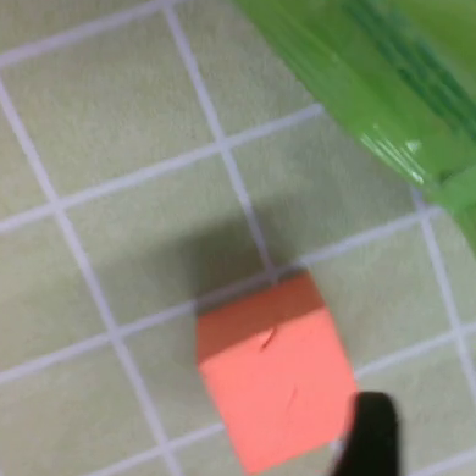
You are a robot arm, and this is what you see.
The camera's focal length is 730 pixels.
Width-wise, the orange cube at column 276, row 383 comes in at 3.5cm.
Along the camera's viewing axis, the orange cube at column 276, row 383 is 18.5cm out.
